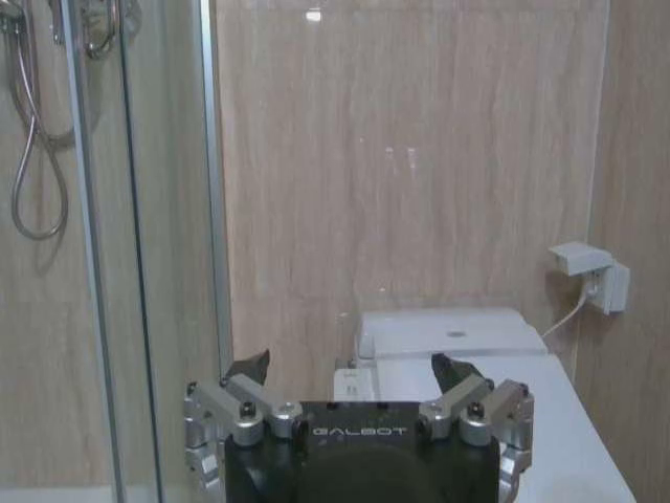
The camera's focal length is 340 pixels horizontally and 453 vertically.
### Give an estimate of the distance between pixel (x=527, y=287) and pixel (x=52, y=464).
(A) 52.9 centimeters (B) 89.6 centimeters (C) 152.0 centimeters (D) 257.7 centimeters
C

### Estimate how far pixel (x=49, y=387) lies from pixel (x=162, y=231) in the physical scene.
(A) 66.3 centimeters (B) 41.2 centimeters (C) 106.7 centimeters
A

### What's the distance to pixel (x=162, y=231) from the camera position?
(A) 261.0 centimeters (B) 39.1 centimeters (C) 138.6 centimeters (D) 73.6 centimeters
D

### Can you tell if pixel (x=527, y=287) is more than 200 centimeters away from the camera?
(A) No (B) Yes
A

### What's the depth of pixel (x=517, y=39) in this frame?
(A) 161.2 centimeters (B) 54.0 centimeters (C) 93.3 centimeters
C

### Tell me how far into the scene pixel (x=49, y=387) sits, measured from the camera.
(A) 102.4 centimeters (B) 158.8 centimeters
A

